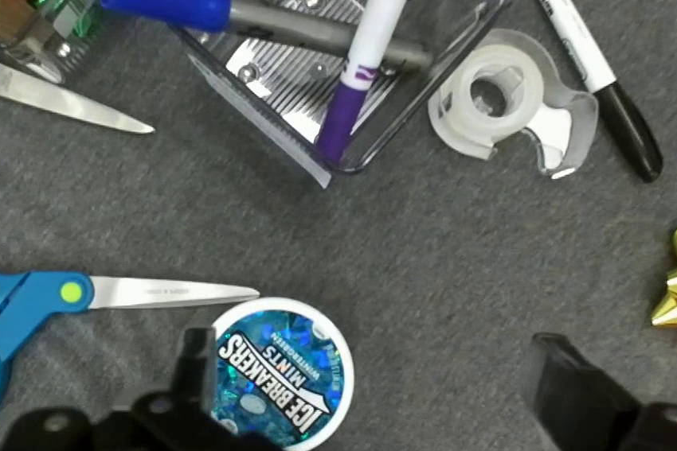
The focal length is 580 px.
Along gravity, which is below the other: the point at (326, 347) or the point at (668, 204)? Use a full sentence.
The one that's lower is the point at (668, 204).
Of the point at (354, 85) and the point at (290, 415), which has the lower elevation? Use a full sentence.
The one that's lower is the point at (290, 415).
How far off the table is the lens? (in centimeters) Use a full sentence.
The lens's height over the table is 29.9 centimeters.
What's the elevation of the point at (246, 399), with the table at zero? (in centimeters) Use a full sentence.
Measured up from the table, the point at (246, 399) is at 1.9 centimeters.
